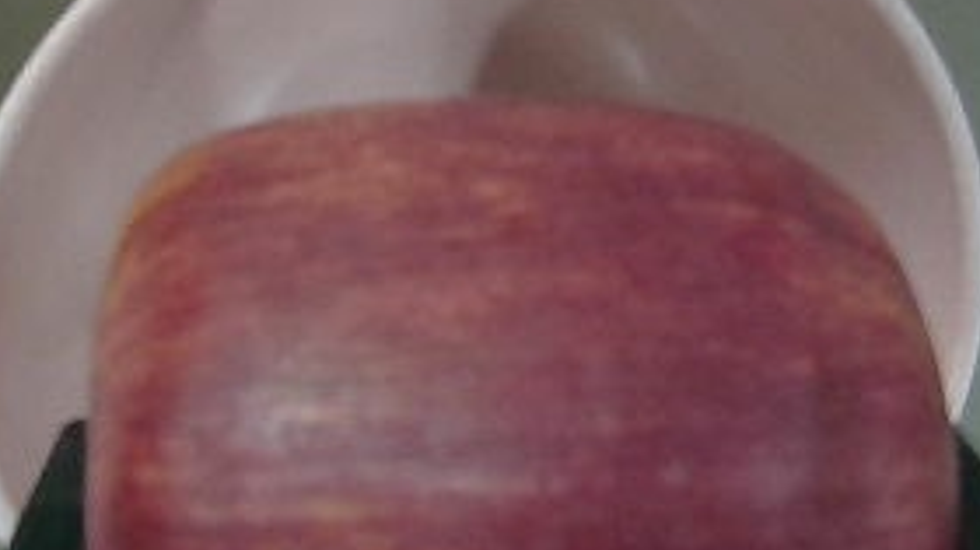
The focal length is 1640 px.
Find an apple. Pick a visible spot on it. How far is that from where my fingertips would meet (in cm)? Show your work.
Where the fingertips would meet: at (503, 503), depth ~ 15.9 cm
Apple: at (523, 446), depth ~ 11.6 cm
Forward = object depth - fingertip depth = 11.6 - 15.9 = -4.3 cm
Right of the fingertips ~ -0.2 cm
Down from the fingertips ~ -1.4 cm
Straight-line distance = sqrt(forward**2 + right**2 + down**2) = sqrt((-4.3)**2 + (-0.2)**2 + (-1.4)**2) = 4.5 cm
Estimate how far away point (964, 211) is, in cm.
19.0
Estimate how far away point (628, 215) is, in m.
0.127
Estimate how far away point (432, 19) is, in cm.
22.9
